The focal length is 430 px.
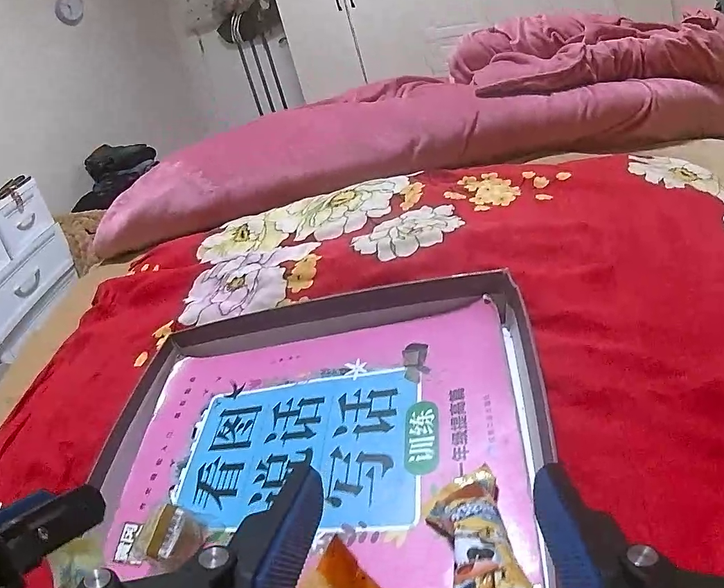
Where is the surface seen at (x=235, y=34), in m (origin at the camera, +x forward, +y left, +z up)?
(2.757, 1.047, 2.032)

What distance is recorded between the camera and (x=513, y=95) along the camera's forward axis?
0.59 m

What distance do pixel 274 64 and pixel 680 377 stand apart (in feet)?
11.21

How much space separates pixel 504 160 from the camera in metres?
0.60

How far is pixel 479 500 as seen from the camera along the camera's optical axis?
157 millimetres

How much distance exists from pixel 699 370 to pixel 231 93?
3.56 m

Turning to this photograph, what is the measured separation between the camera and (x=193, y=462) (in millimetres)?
268

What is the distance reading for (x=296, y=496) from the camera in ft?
0.31

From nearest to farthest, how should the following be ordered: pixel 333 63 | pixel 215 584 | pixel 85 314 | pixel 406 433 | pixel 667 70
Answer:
pixel 215 584 → pixel 406 433 → pixel 85 314 → pixel 667 70 → pixel 333 63

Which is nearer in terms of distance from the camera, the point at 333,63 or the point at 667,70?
the point at 667,70

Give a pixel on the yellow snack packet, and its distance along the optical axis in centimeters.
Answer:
(492,578), 10.7 centimeters

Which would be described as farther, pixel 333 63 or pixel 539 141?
pixel 333 63

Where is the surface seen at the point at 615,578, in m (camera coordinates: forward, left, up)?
(0.055, -0.046, -0.052)

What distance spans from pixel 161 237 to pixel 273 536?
0.75 metres

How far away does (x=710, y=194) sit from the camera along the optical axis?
1.063ft

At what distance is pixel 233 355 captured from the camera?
13.98 inches

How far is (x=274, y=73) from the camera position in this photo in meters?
2.96

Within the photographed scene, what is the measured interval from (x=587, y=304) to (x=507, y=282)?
0.06m
